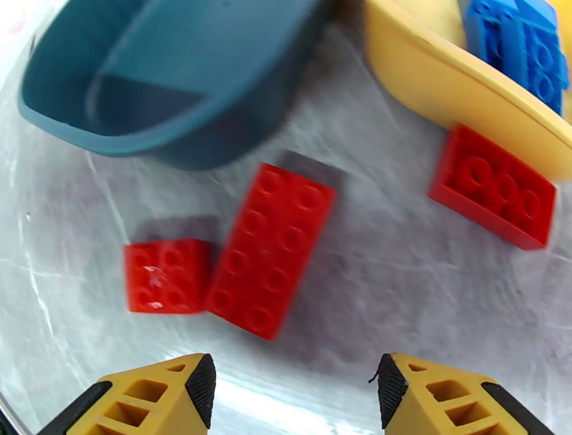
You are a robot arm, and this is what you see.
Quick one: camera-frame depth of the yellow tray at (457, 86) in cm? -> Measured from the camera, the yellow tray at (457, 86) is 8.7 cm away.
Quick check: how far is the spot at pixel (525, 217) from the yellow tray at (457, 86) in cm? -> From the spot at pixel (525, 217) to the yellow tray at (457, 86) it is 6.6 cm.
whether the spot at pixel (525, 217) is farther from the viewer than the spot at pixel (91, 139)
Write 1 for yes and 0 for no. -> 1
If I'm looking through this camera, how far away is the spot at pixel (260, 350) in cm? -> The camera's distance to the spot at pixel (260, 350) comes out to 12.8 cm.
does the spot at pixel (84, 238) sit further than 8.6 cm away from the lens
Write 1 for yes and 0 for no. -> 1
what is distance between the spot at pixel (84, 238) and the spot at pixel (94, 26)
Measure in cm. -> The actual distance between the spot at pixel (84, 238) and the spot at pixel (94, 26) is close to 13.9 cm.
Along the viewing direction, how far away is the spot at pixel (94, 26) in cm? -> The spot at pixel (94, 26) has a depth from the camera of 12.8 cm.
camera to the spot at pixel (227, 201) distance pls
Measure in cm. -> The camera's distance to the spot at pixel (227, 201) comes out to 13.9 cm.
